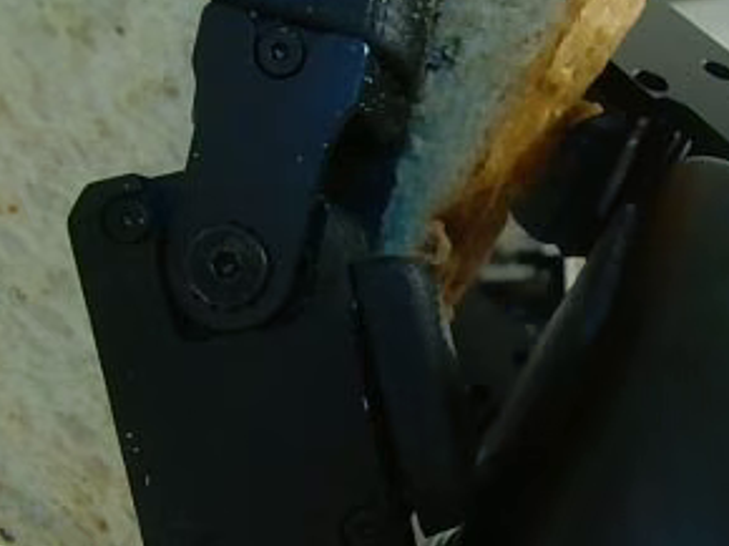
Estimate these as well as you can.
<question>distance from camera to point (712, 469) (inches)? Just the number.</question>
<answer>2.4</answer>
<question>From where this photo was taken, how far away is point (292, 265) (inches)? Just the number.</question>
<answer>3.0</answer>
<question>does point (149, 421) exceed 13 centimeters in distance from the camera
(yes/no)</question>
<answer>no</answer>
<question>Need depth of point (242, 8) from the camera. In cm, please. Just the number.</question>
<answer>7.9</answer>
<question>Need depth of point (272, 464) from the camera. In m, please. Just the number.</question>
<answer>0.077</answer>
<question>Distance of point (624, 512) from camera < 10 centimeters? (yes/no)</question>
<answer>yes</answer>
